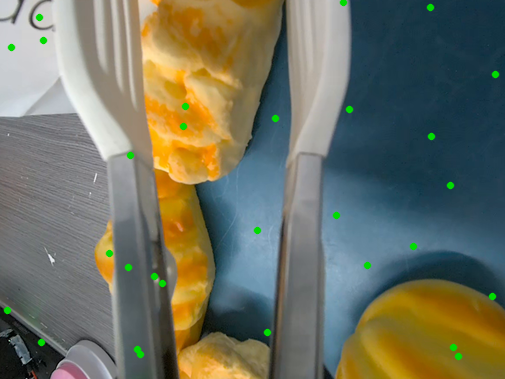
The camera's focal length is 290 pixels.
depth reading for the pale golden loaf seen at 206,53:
12 centimeters
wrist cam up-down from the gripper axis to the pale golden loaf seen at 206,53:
up: 8 centimeters
